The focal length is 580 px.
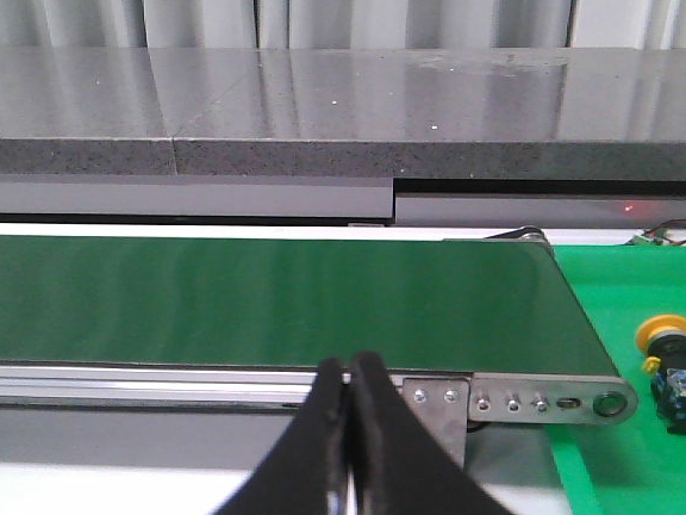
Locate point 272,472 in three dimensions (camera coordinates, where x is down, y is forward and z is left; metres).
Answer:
(0.027, 0.076, 0.009)

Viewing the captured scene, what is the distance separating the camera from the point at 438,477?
0.073m

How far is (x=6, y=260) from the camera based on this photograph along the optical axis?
40.7 centimetres

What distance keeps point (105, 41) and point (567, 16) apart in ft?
3.025

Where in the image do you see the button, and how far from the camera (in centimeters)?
(667,327), 39.1 centimeters

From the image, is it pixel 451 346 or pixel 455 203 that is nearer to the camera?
pixel 451 346

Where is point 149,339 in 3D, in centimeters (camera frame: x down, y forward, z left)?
(4.4, 32.3, 10.6)

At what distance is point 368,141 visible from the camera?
0.567 m

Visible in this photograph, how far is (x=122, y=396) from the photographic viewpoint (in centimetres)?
30.9

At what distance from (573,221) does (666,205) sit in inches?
3.51

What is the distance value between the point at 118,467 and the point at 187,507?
52 millimetres

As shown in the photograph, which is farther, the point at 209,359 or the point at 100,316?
the point at 100,316

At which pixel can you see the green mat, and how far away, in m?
[634,470], 0.325 m

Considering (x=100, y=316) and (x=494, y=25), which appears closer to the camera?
(x=100, y=316)

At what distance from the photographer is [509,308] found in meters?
0.348

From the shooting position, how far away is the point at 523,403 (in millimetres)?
294

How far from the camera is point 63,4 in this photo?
116.0cm

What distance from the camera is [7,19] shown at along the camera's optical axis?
3.869 ft

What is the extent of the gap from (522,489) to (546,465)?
23 mm
